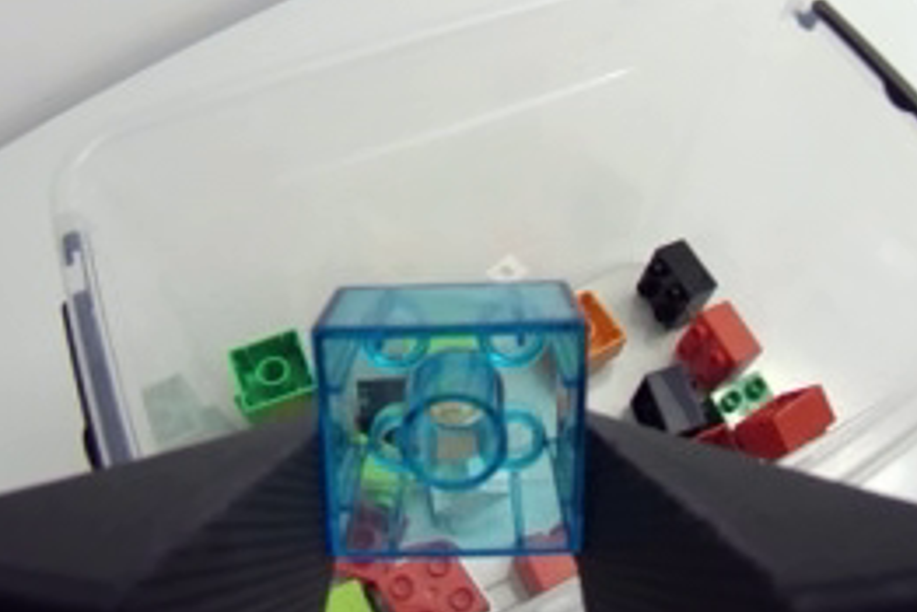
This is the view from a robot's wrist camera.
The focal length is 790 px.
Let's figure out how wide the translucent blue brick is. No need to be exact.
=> 30 mm
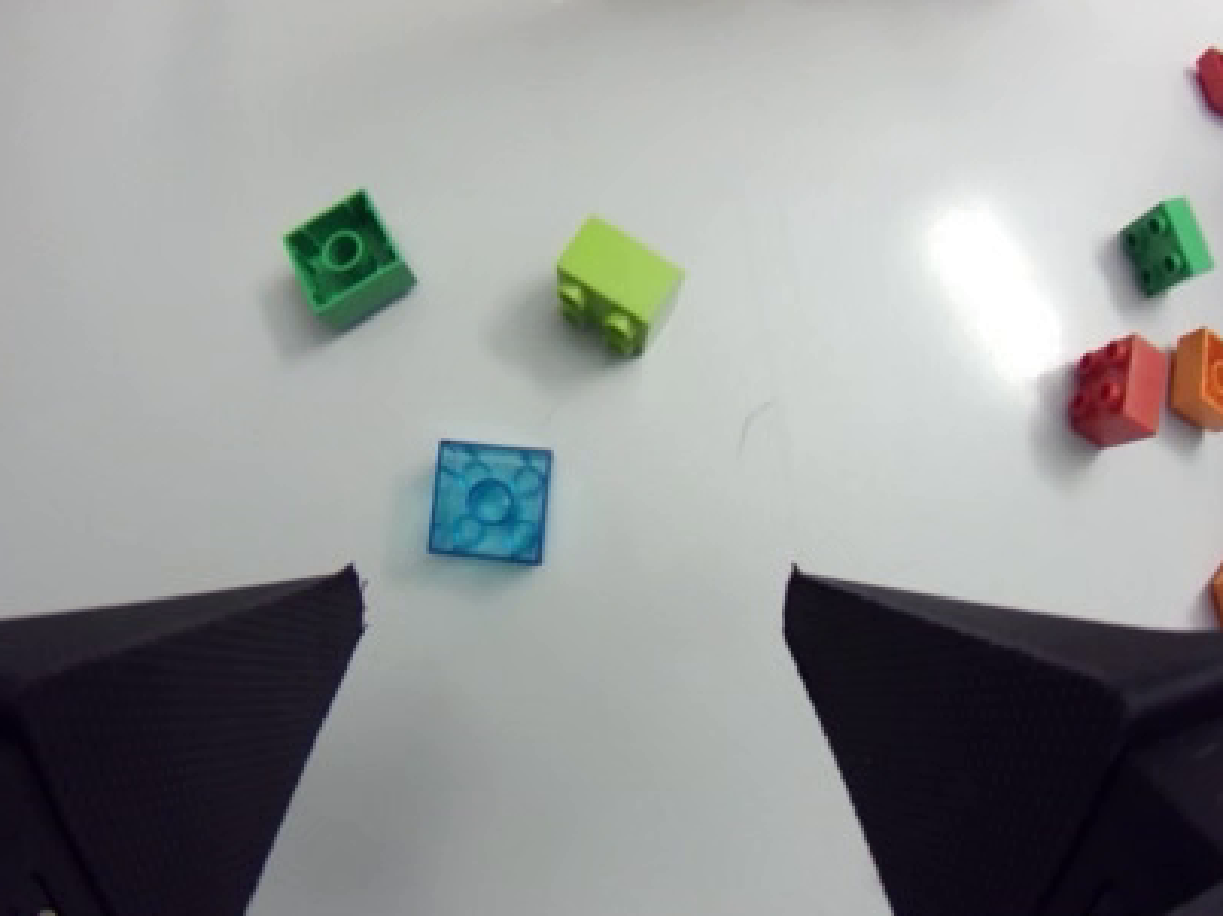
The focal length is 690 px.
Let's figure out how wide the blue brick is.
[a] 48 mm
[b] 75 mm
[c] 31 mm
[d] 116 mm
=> c
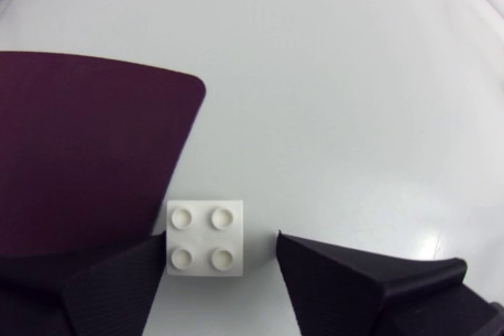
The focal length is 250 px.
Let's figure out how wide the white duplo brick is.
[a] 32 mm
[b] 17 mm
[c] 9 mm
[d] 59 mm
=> a
